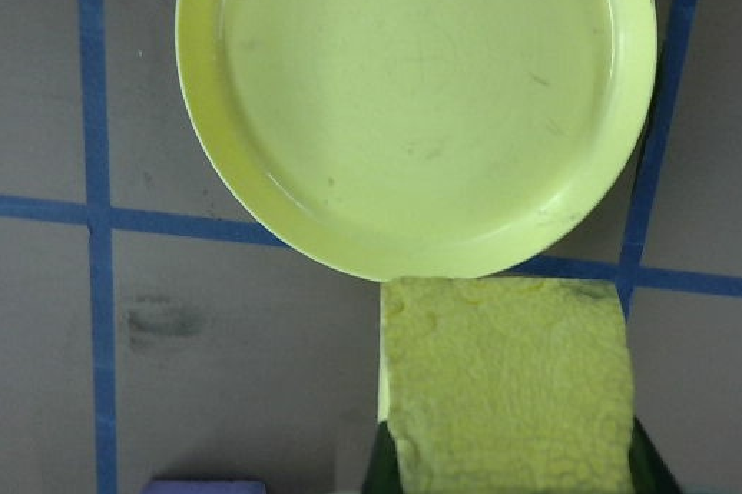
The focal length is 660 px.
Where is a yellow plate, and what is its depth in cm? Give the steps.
Position in the image: (417, 43)
Edges: (179, 73), (652, 73)
Size in the image = 652 − 179 = 473 px
Actual size ≈ 18.4 cm
Distance from the camera = focal length × actual size / size in the image = 660 × 18.4 / 473 = 25.7 cm
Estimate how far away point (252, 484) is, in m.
0.33
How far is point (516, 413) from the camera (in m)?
0.14
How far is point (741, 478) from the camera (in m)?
0.34
